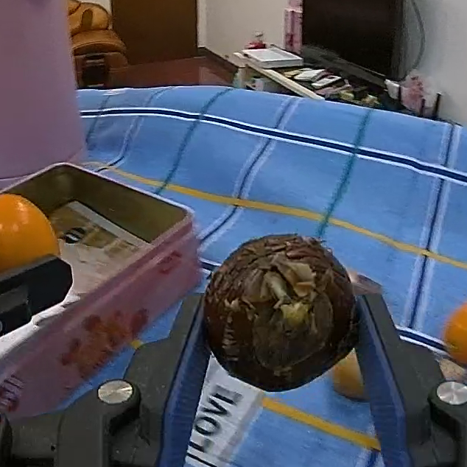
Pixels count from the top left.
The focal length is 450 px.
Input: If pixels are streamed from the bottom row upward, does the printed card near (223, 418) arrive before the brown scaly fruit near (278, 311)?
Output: yes
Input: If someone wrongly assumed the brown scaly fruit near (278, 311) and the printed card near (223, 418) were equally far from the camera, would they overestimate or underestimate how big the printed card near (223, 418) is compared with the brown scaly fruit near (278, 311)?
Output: underestimate
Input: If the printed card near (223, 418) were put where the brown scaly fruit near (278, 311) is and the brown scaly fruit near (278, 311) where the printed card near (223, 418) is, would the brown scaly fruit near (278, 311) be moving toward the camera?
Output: no
